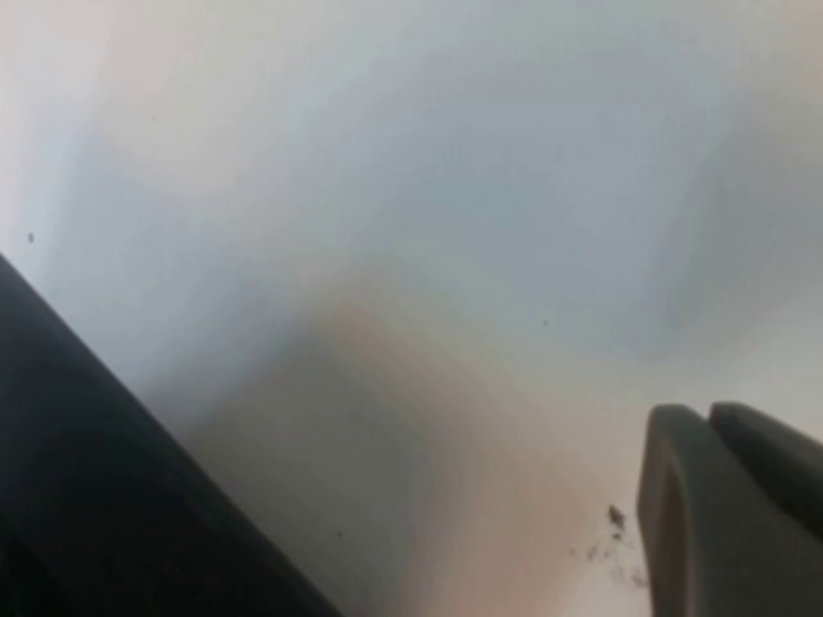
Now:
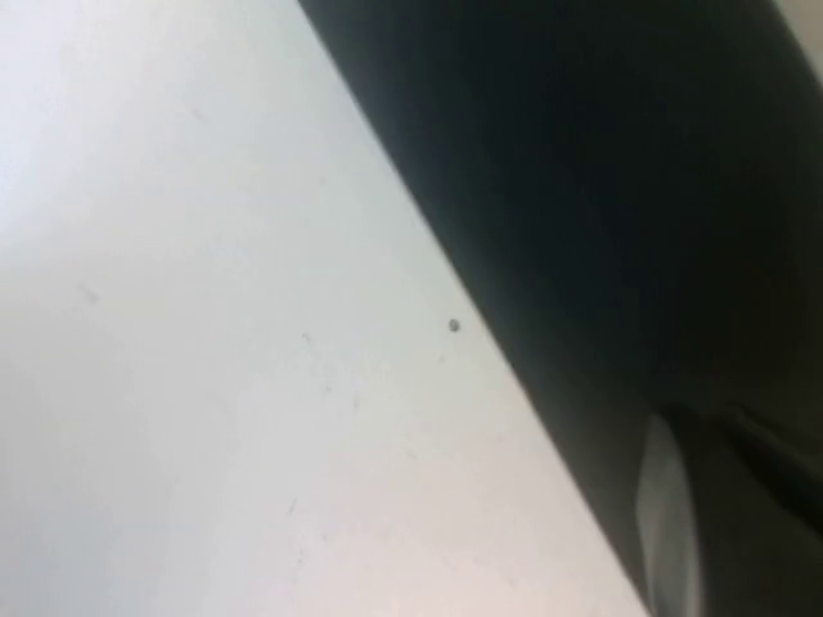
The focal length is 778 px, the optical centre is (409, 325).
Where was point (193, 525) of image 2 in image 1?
out of view
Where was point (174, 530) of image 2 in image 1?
out of view
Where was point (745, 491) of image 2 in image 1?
on the gripper
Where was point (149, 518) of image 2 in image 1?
out of view
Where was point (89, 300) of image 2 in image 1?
out of view
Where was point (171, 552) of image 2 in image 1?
out of view
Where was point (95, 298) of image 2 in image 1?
out of view
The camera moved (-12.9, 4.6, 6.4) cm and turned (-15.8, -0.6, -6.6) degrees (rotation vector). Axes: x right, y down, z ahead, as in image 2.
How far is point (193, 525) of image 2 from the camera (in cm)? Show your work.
Same point in image 1: out of view, so can't triangulate
Depth by eye ≈ 26.4 cm
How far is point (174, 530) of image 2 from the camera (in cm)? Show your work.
Same point in image 1: out of view, so can't triangulate
Depth by eye ≈ 26.9 cm
